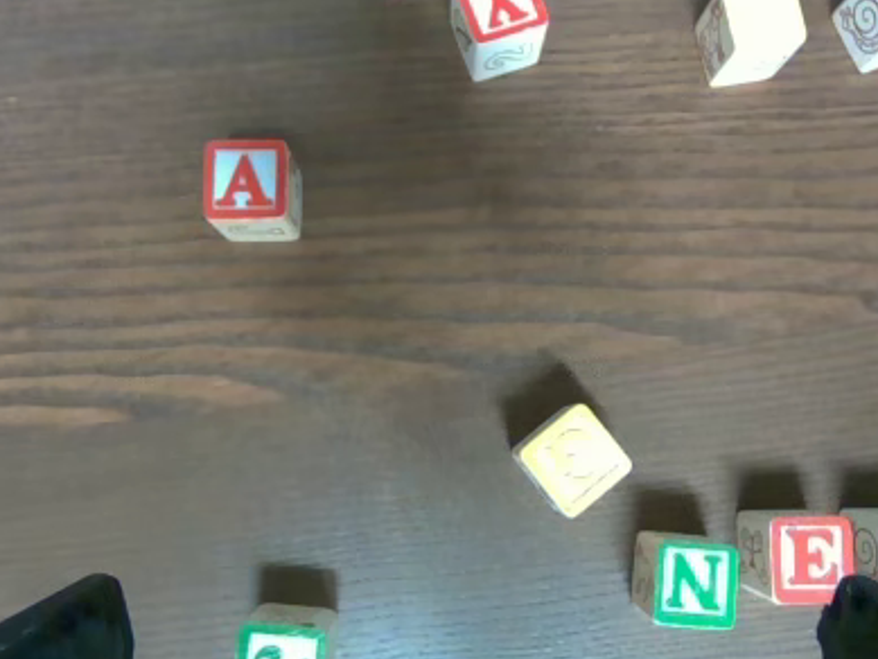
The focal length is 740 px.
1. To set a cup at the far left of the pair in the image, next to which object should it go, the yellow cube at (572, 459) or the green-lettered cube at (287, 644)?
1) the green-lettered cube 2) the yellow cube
1)
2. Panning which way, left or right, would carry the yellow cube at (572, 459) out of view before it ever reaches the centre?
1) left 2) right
1)
